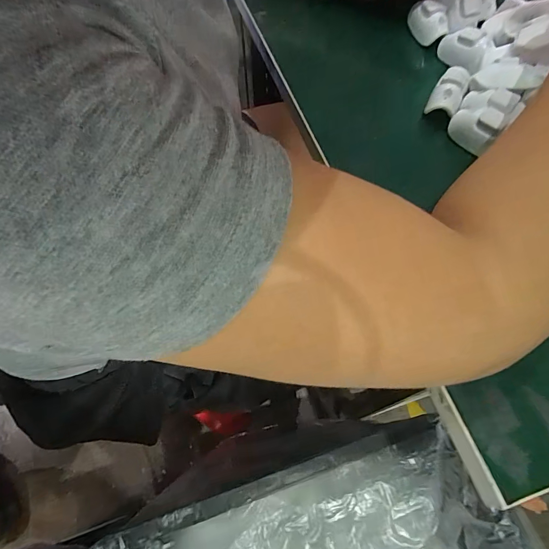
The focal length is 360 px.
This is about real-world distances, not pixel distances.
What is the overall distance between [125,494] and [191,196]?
3.265ft

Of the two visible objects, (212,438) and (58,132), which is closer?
(58,132)

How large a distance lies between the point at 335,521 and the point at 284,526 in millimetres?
41

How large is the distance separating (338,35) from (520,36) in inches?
7.43

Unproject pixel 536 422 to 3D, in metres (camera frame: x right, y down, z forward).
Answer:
(0.138, 0.078, 0.188)

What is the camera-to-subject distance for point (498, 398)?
0.194 metres

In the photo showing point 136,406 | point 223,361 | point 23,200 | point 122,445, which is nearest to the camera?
point 23,200

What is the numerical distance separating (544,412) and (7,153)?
0.816 ft

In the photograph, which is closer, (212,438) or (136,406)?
(136,406)

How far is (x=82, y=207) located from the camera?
0.074 metres

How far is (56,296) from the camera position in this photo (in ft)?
0.270

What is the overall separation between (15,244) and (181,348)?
0.184 feet

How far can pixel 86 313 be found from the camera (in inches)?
3.52

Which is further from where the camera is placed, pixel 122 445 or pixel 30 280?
pixel 122 445

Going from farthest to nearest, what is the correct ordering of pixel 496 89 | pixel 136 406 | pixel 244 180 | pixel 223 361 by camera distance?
pixel 136 406 → pixel 496 89 → pixel 223 361 → pixel 244 180

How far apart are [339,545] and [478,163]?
0.977 feet

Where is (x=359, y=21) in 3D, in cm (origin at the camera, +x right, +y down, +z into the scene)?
(9.3, -27.8, 39.2)

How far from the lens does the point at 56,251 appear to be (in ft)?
0.247

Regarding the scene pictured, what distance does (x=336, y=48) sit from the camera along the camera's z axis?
40.5 cm

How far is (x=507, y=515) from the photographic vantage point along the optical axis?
298mm

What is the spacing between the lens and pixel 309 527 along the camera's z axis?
0.288 m

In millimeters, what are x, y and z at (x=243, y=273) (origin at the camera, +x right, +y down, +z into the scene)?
(-9, 0, 100)

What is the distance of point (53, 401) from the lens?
36.4 centimetres
